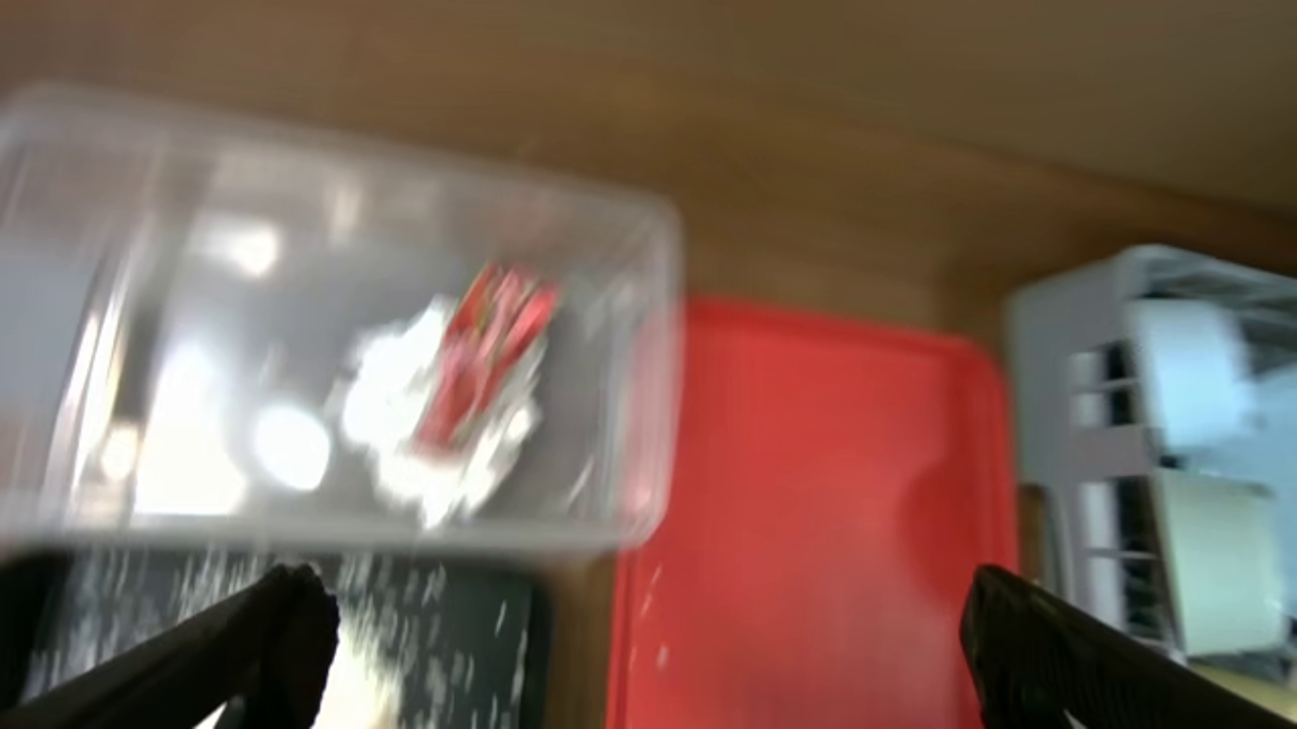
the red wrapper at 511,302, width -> 0.042 m
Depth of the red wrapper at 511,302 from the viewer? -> 0.411 m
